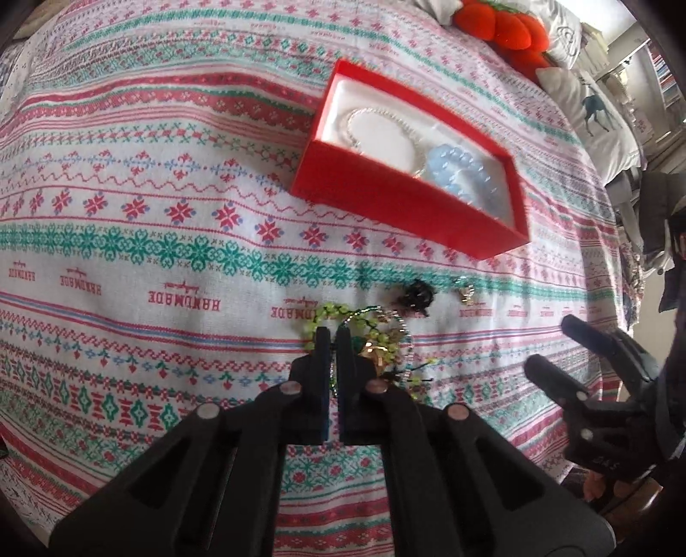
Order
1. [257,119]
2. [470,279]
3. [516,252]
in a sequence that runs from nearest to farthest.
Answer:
[257,119], [470,279], [516,252]

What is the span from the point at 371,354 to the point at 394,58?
1.067ft

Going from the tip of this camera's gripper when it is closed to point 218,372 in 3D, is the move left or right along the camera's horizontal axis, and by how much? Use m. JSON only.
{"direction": "left", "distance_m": 0.059}

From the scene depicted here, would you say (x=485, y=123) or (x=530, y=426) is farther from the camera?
(x=485, y=123)

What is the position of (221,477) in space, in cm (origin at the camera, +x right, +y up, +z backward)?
(-3.1, -5.8, -5.2)

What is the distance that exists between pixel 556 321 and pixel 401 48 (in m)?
0.402

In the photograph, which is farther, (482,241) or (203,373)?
(482,241)

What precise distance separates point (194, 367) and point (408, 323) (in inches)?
5.34

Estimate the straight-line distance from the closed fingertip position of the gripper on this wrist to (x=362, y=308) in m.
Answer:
0.040

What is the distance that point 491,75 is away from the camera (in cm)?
31.0

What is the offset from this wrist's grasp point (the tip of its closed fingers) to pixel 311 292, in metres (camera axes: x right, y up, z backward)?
(-0.012, 0.022, -0.025)

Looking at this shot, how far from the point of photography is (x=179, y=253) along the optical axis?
0.122m

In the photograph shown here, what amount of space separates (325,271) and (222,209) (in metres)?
0.071

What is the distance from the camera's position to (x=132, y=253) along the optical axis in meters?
0.111

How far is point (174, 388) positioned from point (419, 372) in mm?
151

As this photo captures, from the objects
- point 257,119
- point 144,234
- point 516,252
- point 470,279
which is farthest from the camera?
point 516,252

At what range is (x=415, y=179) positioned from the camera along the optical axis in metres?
0.132

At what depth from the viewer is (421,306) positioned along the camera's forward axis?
166mm

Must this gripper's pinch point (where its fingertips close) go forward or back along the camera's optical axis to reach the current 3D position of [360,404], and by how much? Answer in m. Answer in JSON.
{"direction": "back", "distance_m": 0.055}

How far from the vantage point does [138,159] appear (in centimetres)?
12.1

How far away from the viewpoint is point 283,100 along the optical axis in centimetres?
17.9

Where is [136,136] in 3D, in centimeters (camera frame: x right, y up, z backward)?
(-13.1, 9.0, -12.3)

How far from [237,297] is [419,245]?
0.438 feet

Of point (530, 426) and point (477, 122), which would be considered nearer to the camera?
point (530, 426)

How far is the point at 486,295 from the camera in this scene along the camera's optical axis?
20.1 centimetres

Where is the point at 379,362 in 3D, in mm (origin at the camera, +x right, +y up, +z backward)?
(28, -54, -147)

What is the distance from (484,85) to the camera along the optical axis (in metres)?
0.291
